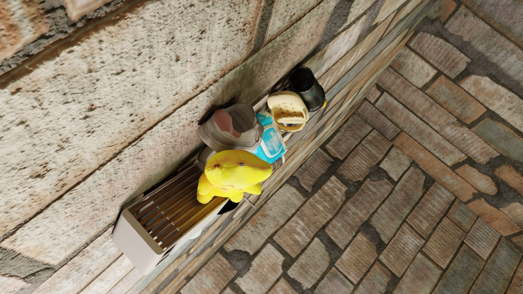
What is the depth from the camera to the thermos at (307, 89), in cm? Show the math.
Edges: (294, 69), (320, 109)
Actual size across the line of sight ≈ 13.7 cm
Size in pixels = sqrt((320 - 294)^2 + (109 - 69)^2) = 48 px
Focal length ≈ 370 px
Depth = focal length * actual size / size in pixels = 370 * 13.7 / 48 = 105.6 cm
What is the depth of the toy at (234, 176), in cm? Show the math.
Edges: (201, 175), (271, 175)
Actual size across the line of sight ≈ 14.3 cm
Size in pixels = 271 - 201 = 70 px
Depth = focal length * actual size / size in pixels = 370 * 14.3 / 70 = 75.6 cm
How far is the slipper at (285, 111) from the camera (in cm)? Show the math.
Edges: (270, 111), (308, 111)
Actual size across the line of sight ≈ 10.8 cm
Size in pixels = 308 - 270 = 38 px
Depth = focal length * actual size / size in pixels = 370 * 10.8 / 38 = 105.2 cm
